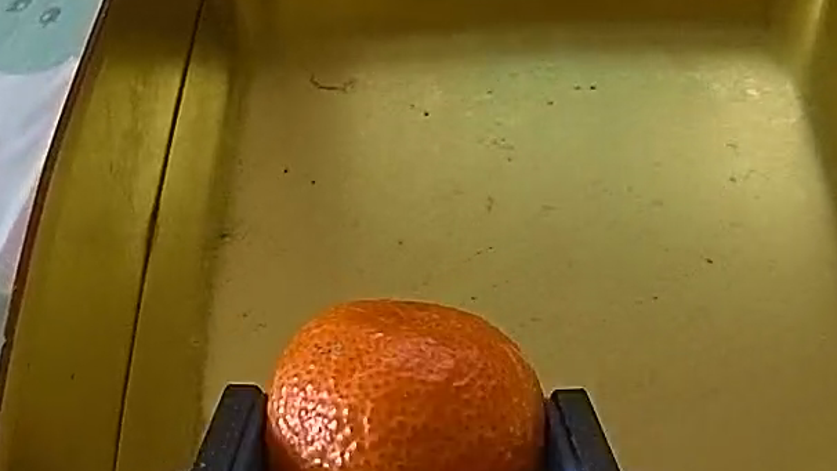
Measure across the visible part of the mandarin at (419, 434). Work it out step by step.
True size ≈ 3.6 cm
Opposite edges: (268, 434), (543, 434)
Size in pixels = 543 − 268 = 275 px
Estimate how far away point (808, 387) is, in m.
0.15
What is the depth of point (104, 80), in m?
0.15
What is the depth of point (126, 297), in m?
0.16
